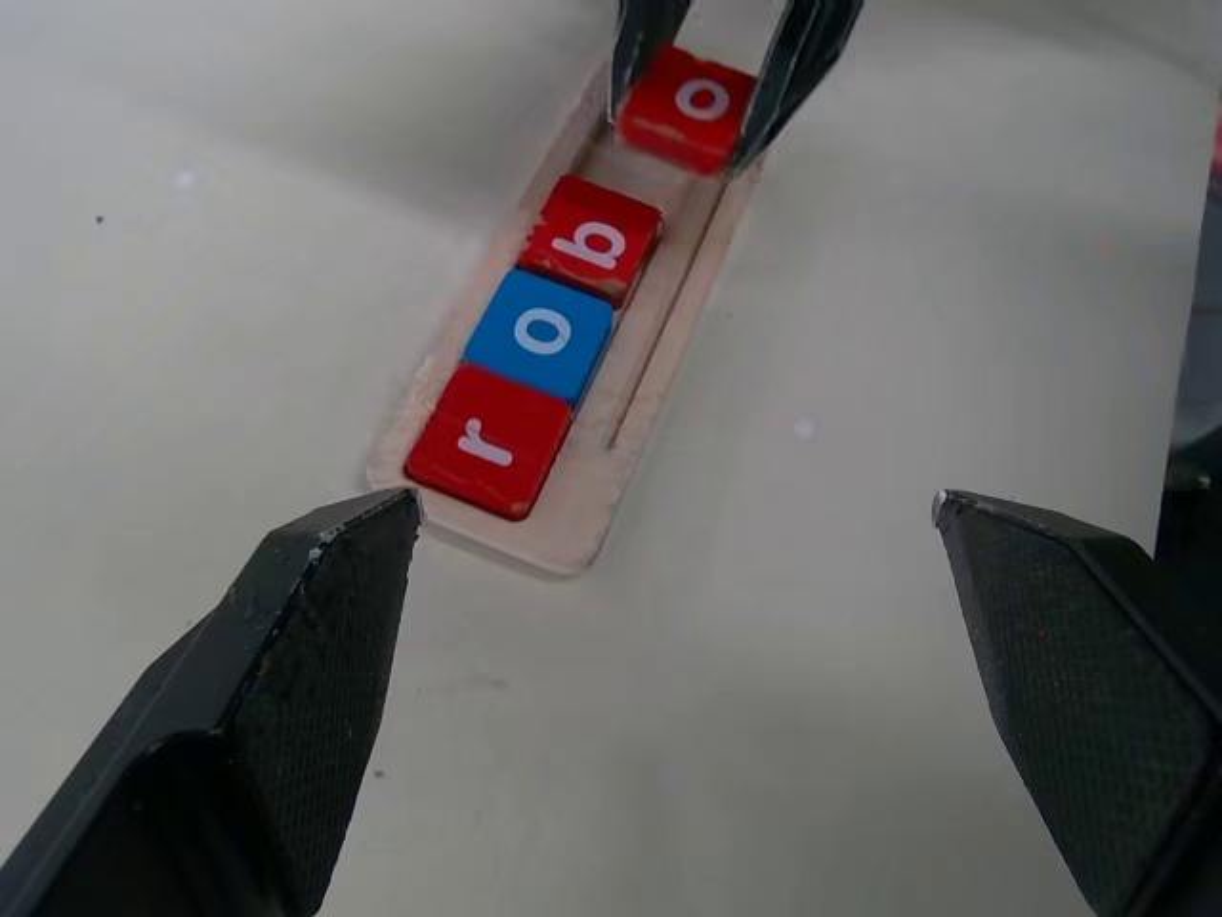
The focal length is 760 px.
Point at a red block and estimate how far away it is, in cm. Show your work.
Pixel: (485, 449)
Edge pixels: (430, 417), (550, 466)
Apparent size = √((550 - 430)² + (466 - 417)²) = 130 px
Real size ≈ 3.0 cm
Distance = focal length × real size / apparent size = 760 × 3.0 / 130 = 17.5 cm
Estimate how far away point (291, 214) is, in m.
0.205
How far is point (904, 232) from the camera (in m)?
0.219
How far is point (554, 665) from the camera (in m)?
0.165
